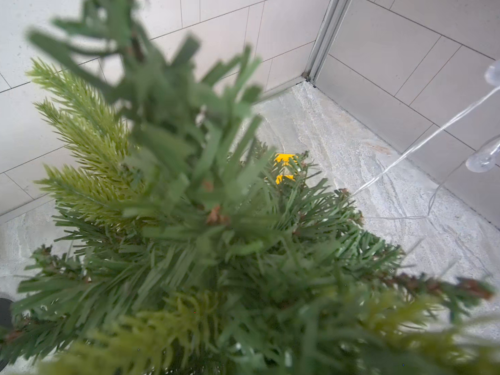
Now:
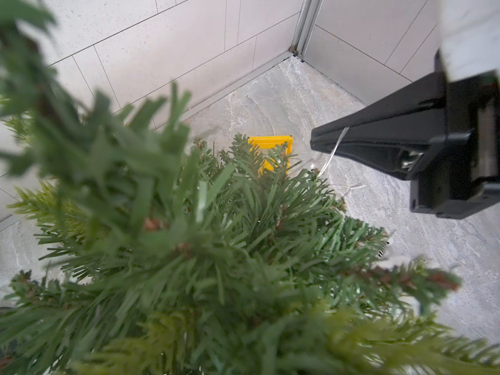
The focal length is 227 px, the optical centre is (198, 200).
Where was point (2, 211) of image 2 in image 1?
[10, 202]
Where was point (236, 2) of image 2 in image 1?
[256, 26]
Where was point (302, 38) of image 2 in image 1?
[315, 66]
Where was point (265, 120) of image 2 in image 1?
[276, 138]
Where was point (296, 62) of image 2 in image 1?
[308, 87]
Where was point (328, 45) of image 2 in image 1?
[340, 74]
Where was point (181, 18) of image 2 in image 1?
[204, 35]
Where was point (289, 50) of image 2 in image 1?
[302, 75]
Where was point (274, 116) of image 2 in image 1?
[284, 135]
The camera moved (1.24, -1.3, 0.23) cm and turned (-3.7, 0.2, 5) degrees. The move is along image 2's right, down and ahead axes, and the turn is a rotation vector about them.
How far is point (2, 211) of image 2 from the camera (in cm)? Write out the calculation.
In image 1: (10, 202)
Lens distortion: small
With the camera's turn undone = (10, 202) rotated by (3.7, -0.2, -5) degrees = (9, 204)
Parallax in x = 9 - 2 = 7 px, too small to triangulate
Estimated depth ≈ 45.7 cm
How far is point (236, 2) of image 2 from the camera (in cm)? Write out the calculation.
In image 1: (256, 26)
Lens distortion: small, but non-square pixels can throw off triangulation
Estimated depth ≈ 43.4 cm
